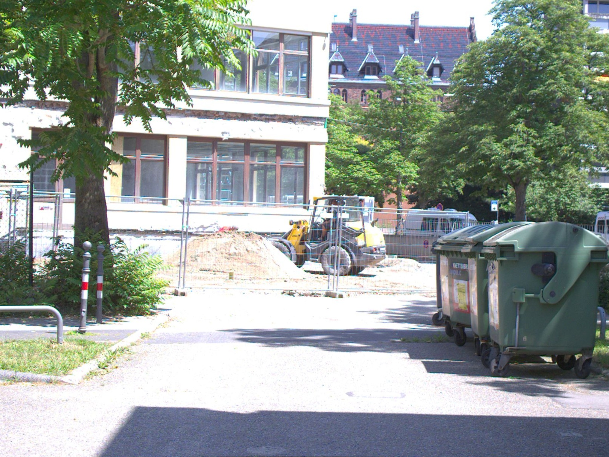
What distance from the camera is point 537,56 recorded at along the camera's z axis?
5876 cm

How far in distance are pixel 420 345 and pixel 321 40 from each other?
35205 mm

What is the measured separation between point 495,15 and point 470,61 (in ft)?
8.24

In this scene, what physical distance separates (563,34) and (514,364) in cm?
4763

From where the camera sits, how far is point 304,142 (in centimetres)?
5000

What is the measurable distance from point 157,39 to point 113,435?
8.81m

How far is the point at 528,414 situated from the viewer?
10.0 metres

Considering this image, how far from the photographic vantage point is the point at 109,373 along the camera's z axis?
11916 millimetres

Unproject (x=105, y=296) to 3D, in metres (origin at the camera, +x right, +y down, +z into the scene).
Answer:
(-2.60, 0.87, 16.98)

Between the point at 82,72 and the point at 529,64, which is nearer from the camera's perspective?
the point at 82,72

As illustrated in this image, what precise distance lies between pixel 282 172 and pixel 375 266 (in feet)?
30.4

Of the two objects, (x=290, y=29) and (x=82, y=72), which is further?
(x=290, y=29)

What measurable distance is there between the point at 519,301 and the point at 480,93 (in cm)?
4823

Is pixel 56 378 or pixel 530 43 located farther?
pixel 530 43

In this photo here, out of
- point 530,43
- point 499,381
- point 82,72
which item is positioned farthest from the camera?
point 530,43

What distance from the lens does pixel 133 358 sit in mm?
13132

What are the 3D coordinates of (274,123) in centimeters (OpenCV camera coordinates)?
(-114, -394, 4924)

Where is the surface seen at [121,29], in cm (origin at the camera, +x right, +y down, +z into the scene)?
(-232, -251, 1652)

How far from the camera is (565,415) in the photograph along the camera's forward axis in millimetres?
9987

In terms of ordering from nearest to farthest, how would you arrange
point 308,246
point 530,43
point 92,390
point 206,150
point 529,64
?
point 92,390
point 308,246
point 206,150
point 530,43
point 529,64

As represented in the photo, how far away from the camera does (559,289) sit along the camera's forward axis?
474 inches

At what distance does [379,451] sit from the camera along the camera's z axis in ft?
27.0

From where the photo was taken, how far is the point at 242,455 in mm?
8033
